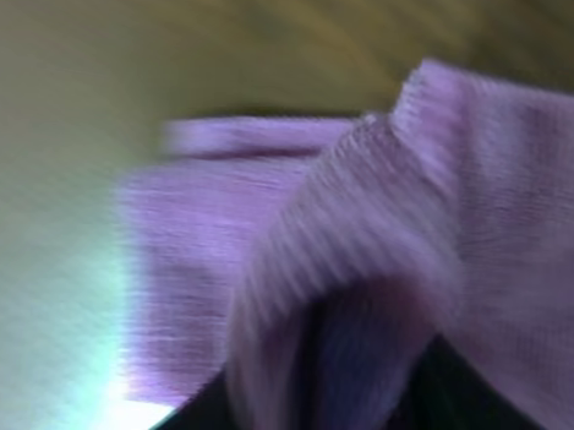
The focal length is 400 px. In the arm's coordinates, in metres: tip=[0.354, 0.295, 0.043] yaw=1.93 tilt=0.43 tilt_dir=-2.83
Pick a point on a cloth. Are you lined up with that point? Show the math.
Cloth: at (468, 216)
Spot straight below the gripper: (337, 301)
Offset right in the image ≈ 0.045 m
Offset up in the image ≈ 0.032 m
Image right, in the arm's axes = (cos(yaw), sin(yaw)) = (cos(1.93), sin(1.93)) = (-0.352, 0.936)
Image up, in the arm's axes = (-sin(yaw), cos(yaw)) = (-0.936, -0.352)
Move = offset right · image right + offset up · image up = 0.045 · (-0.352, 0.936) + 0.032 · (-0.936, -0.352) = (-0.046, 0.031) m
Target = tip + move = (0.354, 0.295) + (-0.046, 0.031) = (0.308, 0.326) m
Length of the move = √((-0.046)² + 0.031²) = 0.055 m
Lined up (within 0.02 m)? 0.055 ≥ 0.02, so no
